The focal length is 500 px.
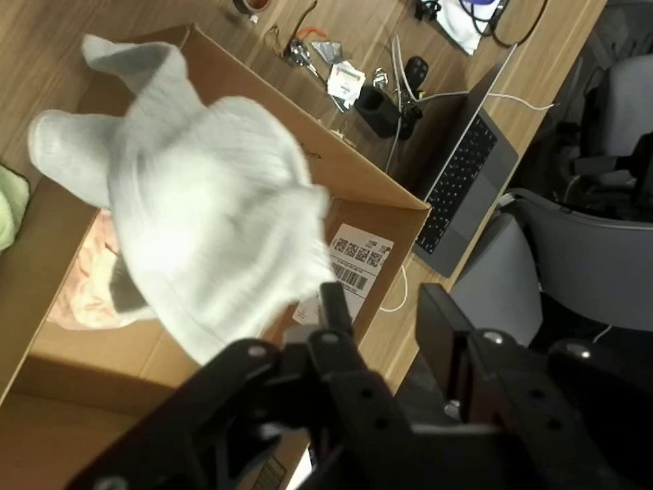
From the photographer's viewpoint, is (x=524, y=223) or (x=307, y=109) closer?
(x=307, y=109)

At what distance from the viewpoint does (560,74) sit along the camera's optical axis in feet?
3.77

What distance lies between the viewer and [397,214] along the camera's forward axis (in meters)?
0.65

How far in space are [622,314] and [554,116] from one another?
1044 millimetres

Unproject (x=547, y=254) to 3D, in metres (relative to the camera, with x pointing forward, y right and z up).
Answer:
(1.675, 0.715, -0.032)

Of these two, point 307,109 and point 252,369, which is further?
point 307,109

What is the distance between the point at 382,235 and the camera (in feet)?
2.15

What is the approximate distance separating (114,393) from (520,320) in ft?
4.53

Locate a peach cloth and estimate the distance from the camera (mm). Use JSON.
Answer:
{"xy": [88, 293], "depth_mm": 622}

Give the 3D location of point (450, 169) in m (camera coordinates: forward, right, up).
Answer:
(0.999, 0.242, 0.148)

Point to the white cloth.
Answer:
(210, 198)

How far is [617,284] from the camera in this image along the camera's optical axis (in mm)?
1542

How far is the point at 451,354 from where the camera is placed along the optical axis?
0.465ft

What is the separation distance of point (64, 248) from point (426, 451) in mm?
422

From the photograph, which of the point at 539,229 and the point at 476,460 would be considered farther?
the point at 539,229

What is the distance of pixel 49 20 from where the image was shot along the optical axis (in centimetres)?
55.3

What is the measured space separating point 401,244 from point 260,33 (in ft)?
1.20

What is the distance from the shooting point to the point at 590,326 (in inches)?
82.80

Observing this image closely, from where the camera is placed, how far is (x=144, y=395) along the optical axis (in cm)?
75.9
